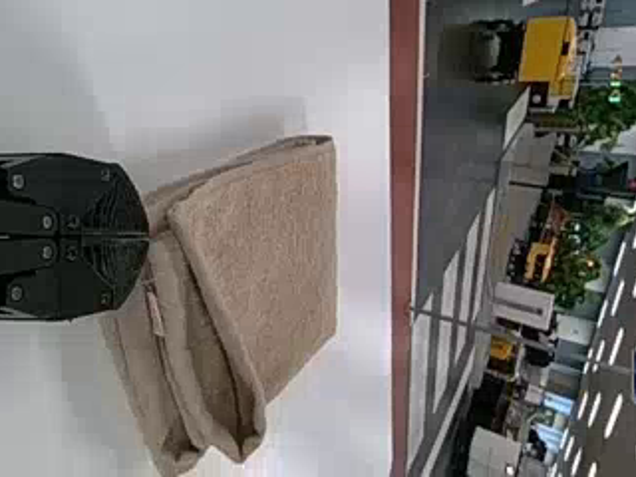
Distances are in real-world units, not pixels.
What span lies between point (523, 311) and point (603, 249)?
5246 millimetres

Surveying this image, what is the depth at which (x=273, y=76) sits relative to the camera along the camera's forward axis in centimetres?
32.7

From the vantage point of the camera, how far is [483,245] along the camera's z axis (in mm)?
6167

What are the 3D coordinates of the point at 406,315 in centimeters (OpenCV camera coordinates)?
(75.0, 65.5, 373.9)

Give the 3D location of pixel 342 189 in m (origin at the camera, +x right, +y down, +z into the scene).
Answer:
(0.026, -0.052, 0.459)

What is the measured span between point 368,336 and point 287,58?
15.70 inches

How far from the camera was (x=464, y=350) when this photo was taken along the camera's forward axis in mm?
6426

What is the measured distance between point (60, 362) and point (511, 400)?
9.91 meters

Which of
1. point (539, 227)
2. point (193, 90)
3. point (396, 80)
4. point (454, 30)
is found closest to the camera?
point (193, 90)

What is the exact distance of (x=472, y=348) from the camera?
279.12 inches

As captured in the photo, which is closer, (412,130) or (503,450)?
(412,130)

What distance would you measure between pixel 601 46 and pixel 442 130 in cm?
1142.7

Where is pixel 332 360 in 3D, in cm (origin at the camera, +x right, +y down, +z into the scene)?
(1.7, 14.8, 52.4)

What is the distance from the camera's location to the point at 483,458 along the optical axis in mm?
7354

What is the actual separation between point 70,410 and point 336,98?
0.33 metres

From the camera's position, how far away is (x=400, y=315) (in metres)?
3.61

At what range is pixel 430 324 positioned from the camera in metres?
4.50

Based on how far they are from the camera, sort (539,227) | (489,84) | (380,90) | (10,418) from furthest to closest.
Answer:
(539,227) > (489,84) > (380,90) > (10,418)

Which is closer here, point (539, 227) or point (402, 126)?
point (402, 126)

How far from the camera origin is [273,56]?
12.67 inches

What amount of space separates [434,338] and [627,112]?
20.789 ft

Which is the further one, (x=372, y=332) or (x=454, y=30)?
(x=454, y=30)

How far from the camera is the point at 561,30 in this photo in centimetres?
395.6
